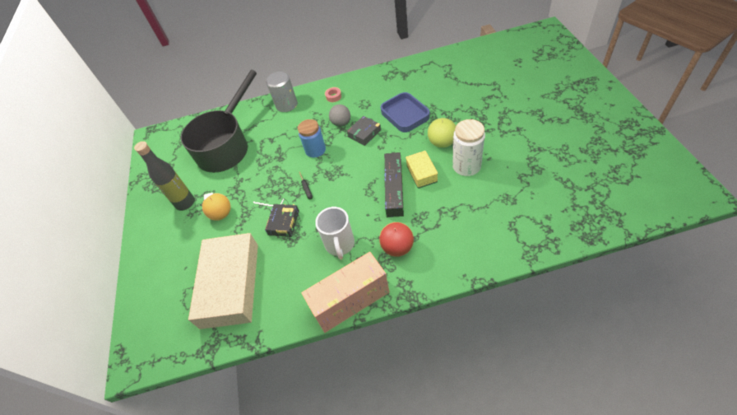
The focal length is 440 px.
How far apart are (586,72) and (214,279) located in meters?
1.24

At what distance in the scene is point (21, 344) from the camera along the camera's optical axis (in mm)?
771

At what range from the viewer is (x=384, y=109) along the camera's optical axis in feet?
4.47

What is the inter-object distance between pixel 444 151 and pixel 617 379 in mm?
1102

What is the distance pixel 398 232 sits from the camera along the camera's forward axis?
3.303ft

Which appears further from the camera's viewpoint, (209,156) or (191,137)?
(191,137)

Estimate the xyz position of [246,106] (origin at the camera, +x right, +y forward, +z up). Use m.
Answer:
(-0.411, 1.465, 0.339)

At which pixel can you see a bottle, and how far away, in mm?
(165,179), 1128 mm

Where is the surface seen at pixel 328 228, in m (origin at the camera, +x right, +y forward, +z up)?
(-0.101, 1.098, -0.053)

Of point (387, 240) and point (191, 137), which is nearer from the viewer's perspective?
point (387, 240)

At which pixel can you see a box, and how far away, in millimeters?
(363, 130), 1285 millimeters

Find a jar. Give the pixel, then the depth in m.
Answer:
(468, 147), 1.079 m

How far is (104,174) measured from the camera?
120.5 centimetres

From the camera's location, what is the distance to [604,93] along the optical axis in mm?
1287

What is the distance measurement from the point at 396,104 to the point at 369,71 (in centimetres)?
20.7

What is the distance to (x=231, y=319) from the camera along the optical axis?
983mm

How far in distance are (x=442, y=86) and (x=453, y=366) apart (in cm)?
104.8

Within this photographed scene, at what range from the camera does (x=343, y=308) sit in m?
0.93

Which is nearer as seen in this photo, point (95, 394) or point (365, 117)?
point (95, 394)

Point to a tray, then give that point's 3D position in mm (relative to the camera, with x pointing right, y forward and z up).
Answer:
(405, 112), at (113, 1345, 293)

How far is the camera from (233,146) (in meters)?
1.26
